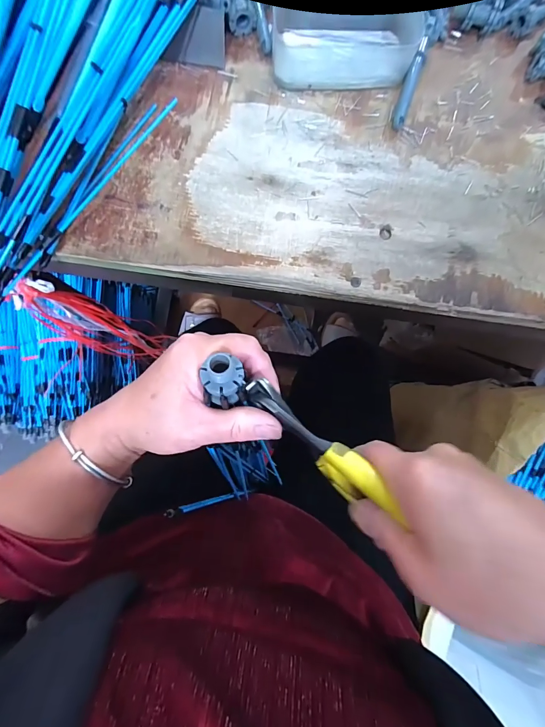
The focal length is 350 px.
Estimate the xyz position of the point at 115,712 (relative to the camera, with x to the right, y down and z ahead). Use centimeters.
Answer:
(-6.3, 14.0, 14.1)

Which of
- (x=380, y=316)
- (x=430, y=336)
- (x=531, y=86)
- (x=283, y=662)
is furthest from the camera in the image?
(x=380, y=316)

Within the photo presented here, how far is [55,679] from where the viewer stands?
0.15m

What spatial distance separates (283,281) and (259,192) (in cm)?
8.0

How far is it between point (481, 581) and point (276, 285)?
22.6cm

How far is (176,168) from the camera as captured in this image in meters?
0.29

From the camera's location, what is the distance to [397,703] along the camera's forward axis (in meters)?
0.17

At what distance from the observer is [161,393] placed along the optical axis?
0.20 metres

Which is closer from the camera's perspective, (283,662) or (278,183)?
(283,662)

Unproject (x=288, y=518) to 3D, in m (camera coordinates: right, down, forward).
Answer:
(0.016, 0.152, 0.346)

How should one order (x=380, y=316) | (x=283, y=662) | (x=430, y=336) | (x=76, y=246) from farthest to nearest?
(x=380, y=316) > (x=430, y=336) > (x=76, y=246) > (x=283, y=662)

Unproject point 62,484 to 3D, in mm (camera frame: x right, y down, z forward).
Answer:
(-127, 73, 215)

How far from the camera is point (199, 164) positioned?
29.6 centimetres

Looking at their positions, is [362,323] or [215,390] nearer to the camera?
[215,390]

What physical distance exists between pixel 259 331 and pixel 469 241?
819 mm

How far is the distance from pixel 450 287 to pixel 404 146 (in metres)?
0.13

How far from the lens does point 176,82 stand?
307 millimetres

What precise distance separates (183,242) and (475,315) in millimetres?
248

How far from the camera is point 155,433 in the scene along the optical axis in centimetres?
20.6

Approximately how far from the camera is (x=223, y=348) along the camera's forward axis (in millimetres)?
207

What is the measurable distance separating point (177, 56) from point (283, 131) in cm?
11.1

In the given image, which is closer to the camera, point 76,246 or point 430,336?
point 76,246

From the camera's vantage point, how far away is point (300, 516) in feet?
1.16
